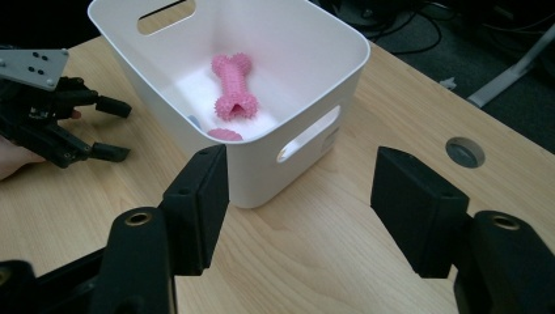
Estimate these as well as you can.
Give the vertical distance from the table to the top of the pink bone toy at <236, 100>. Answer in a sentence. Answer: Measured up from the table, the highest point of the pink bone toy at <236, 100> is at 1.4 inches.
